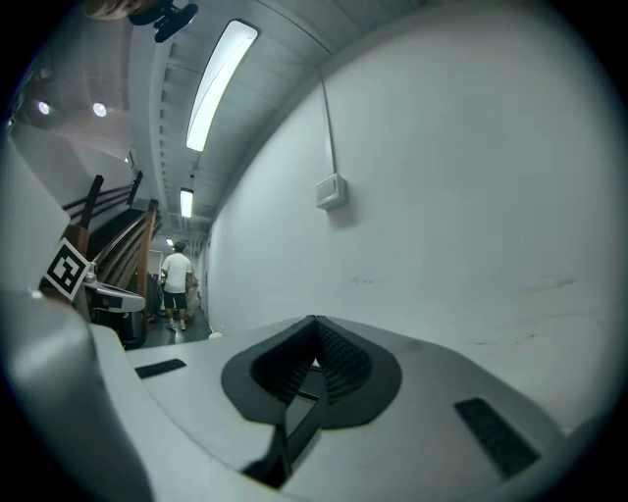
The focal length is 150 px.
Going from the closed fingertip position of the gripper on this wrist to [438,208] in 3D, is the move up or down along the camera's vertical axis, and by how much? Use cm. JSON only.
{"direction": "up", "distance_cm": 13.2}

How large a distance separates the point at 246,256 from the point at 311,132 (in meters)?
0.85

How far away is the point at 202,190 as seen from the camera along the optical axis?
7.644ft

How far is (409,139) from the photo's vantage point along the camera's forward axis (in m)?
0.30

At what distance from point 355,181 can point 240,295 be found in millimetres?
1063

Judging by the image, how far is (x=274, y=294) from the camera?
0.65 metres

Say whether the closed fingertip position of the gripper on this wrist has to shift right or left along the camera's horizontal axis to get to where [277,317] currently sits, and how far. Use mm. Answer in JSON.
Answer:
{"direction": "left", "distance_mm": 171}

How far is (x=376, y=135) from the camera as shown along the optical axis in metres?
0.37

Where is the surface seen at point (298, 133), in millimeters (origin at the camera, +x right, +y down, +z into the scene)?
(-99, -611, 688)

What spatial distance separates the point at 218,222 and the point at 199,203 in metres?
1.09

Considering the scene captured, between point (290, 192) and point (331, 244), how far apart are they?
1.165ft

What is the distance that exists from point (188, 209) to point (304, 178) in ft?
9.64

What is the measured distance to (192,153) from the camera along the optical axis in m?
1.43

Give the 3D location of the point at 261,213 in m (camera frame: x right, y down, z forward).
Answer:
(-0.342, -0.205, 0.870)

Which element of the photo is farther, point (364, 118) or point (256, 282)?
point (256, 282)

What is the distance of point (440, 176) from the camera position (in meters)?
0.25

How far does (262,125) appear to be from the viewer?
1268mm

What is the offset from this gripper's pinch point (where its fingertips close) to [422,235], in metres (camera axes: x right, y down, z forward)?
(0.227, -0.075, 0.166)

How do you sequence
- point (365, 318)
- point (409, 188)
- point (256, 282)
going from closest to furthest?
point (409, 188)
point (365, 318)
point (256, 282)

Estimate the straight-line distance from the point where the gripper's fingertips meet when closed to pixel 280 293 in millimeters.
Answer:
548

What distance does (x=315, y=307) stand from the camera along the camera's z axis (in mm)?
456

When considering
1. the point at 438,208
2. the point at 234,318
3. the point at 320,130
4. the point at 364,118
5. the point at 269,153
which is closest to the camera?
the point at 438,208

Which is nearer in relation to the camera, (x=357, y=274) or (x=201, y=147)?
(x=357, y=274)

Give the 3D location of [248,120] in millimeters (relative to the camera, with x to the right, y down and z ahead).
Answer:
(-700, -1298, 1167)

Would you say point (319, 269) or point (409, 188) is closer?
point (409, 188)

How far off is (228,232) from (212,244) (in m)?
1.58

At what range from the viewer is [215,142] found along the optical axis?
4.477ft
